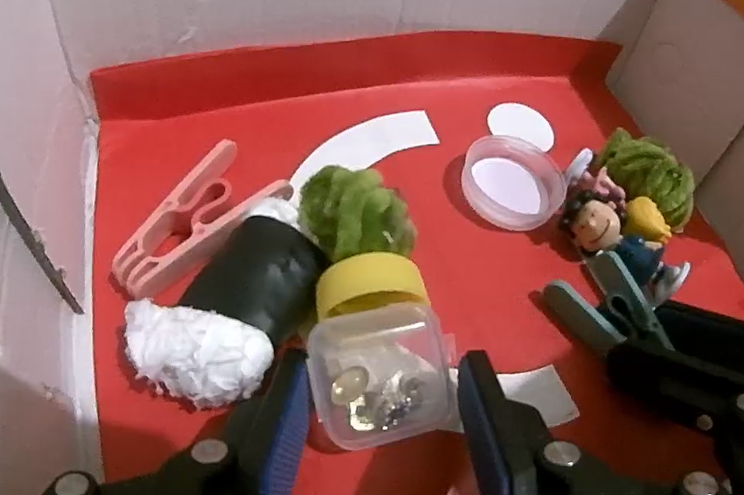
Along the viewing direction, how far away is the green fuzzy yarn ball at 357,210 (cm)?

12.6 cm

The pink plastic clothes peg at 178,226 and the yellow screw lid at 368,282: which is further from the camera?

The pink plastic clothes peg

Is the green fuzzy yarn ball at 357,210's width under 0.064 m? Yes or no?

Yes

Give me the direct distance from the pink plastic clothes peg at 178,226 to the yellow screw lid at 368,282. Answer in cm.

6.8 cm

